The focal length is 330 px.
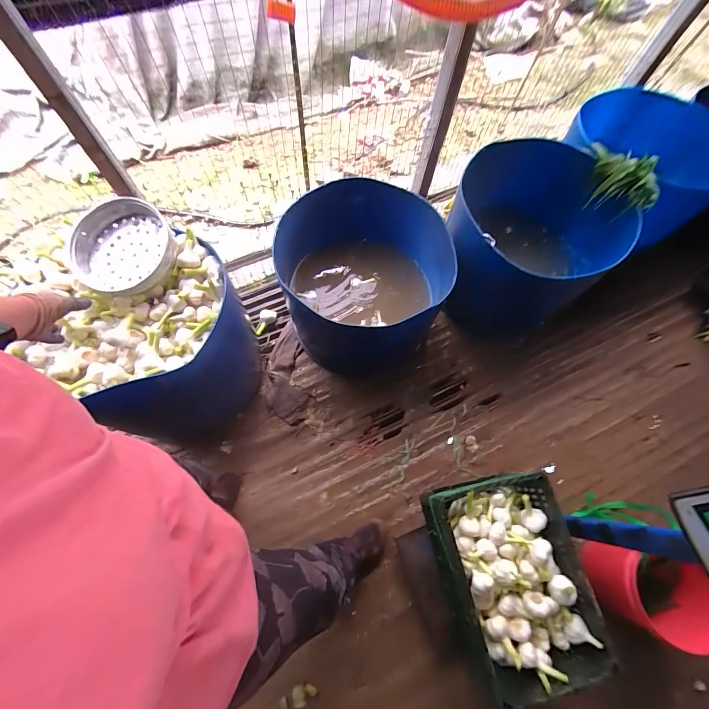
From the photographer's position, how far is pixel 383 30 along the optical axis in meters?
1.78

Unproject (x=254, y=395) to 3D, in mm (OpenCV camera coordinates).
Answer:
(-375, 154, 1250)

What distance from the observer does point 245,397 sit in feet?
4.02

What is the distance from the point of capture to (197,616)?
31.3 centimetres

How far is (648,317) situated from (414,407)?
3.402ft

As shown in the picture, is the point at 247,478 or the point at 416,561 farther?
the point at 247,478

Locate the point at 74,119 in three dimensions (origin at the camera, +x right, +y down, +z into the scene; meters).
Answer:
(-0.554, -0.463, 0.659)

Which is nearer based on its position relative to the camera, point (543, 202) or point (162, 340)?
point (162, 340)

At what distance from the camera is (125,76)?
1.98 meters

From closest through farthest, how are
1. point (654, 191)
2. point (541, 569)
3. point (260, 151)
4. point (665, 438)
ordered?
point (541, 569), point (654, 191), point (665, 438), point (260, 151)

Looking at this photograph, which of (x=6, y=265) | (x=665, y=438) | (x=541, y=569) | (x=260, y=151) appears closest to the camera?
(x=541, y=569)

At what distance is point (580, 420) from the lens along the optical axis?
119.7 cm

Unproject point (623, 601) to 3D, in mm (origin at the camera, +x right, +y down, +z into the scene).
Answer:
(735, 675, 911)

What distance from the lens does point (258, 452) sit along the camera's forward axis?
3.802 ft

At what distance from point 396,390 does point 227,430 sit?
628 mm

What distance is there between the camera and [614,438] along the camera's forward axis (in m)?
1.18

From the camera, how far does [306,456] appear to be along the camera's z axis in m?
1.16

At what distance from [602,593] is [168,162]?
2.89 metres

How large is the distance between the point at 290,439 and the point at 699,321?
1.64 m

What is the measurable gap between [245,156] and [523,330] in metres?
1.94

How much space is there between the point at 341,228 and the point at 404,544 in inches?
42.68

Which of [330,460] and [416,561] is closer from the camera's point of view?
[416,561]

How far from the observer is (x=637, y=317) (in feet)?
4.45
